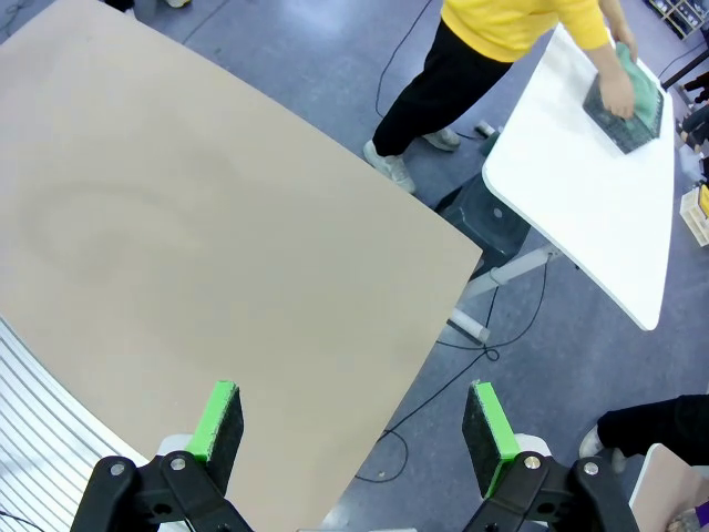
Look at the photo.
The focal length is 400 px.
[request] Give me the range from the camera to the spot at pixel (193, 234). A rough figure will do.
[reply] About 58 centimeters
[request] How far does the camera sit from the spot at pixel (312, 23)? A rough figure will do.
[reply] About 191 centimeters
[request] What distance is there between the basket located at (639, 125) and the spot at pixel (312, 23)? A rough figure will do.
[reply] About 177 centimeters
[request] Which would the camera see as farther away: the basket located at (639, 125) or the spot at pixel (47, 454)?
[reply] The basket located at (639, 125)
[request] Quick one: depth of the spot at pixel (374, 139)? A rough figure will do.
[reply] About 159 centimeters
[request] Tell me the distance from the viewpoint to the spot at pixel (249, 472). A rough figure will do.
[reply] About 51 centimeters
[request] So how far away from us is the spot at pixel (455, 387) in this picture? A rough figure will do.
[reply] About 155 centimeters
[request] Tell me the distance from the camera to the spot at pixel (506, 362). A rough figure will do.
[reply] About 164 centimeters
